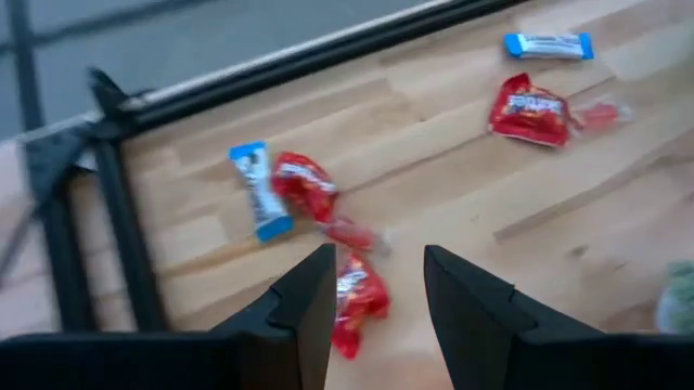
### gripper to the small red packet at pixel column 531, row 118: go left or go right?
right

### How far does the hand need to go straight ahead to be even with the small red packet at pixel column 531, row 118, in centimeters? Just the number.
26

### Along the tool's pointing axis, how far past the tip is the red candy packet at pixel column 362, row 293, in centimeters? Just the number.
15

